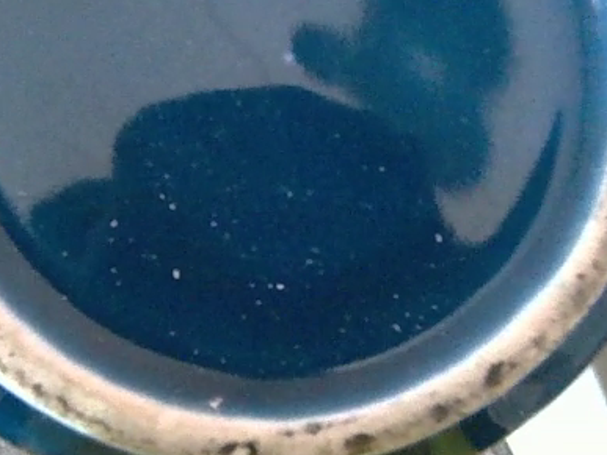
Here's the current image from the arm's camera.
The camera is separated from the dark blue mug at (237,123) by 55mm.
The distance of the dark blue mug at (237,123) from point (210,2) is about 11mm.
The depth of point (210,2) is 54mm.
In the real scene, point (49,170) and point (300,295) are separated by 25mm, point to point.
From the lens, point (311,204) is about 56mm away.
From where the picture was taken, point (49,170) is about 52mm away.
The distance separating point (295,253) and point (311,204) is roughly 5mm.
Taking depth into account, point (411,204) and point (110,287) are 28mm apart.
